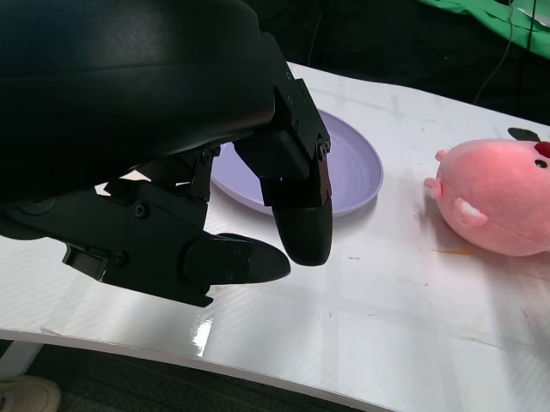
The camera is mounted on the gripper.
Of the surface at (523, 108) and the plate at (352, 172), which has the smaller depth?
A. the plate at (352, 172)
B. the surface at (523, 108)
A
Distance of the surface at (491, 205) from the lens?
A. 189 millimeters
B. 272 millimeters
B
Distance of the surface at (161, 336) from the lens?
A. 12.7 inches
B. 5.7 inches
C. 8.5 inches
C
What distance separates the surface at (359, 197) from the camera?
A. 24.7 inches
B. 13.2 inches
B
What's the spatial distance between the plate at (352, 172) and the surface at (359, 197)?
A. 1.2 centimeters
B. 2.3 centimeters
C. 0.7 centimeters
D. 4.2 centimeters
D
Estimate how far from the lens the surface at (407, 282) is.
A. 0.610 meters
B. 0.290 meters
B
